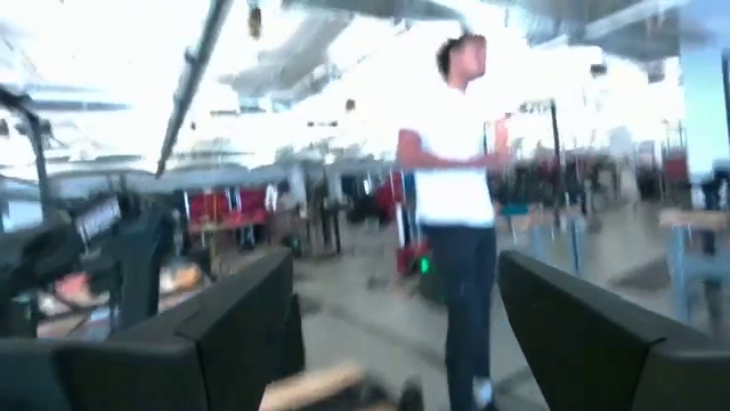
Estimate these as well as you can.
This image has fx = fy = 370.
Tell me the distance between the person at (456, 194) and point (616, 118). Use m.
3.79 meters
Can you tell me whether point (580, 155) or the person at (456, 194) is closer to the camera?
The person at (456, 194)
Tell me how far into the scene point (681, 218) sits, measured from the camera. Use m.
2.50 meters
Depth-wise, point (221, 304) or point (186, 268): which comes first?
Point (221, 304)
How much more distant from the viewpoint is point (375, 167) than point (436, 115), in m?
3.70 meters
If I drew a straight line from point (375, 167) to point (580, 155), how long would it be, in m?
2.53 meters
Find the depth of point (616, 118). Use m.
4.16 meters
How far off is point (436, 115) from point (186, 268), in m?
1.62 meters
